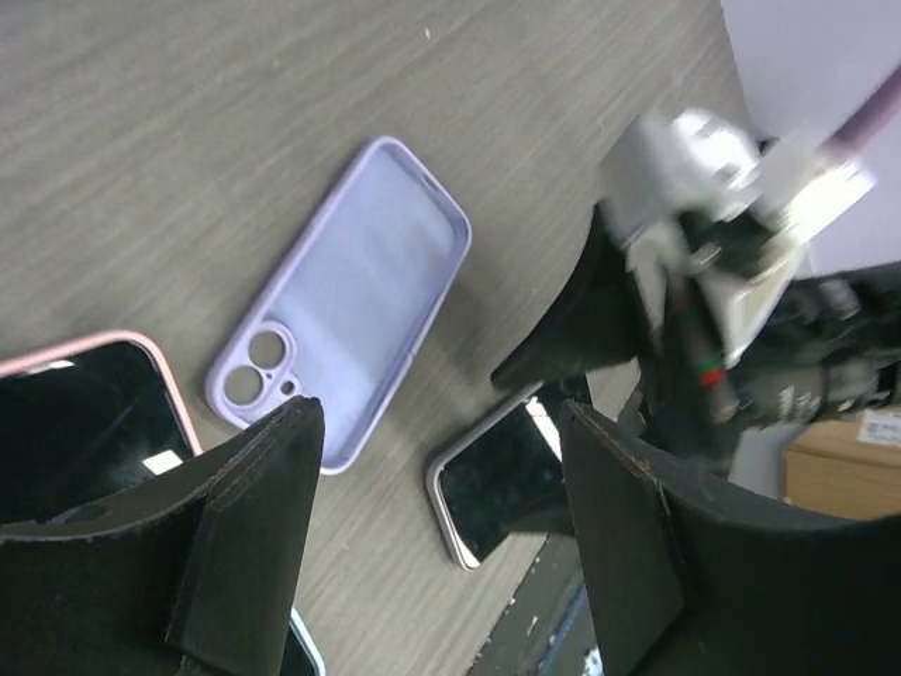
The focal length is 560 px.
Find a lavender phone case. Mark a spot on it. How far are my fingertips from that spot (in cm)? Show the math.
Where the fingertips would meet: pixel (439, 409), depth ≈ 14.9 cm
Lavender phone case: pixel (355, 295), depth ≈ 26.3 cm
Ahead = object depth - fingertip depth = 26.3 - 14.9 = 11.4 cm
Right of the fingertips ≈ -4.2 cm
Down from the fingertips ≈ -4.0 cm
Distance = √(ahead² + right² + down²) = √(11.4² + (-4.2)² + (-4.0)²) = 12.8 cm
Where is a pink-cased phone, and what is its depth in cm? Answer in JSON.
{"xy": [71, 348], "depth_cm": 17.9}
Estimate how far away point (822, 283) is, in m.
0.212
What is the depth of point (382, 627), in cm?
27.8
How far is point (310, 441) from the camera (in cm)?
13.6
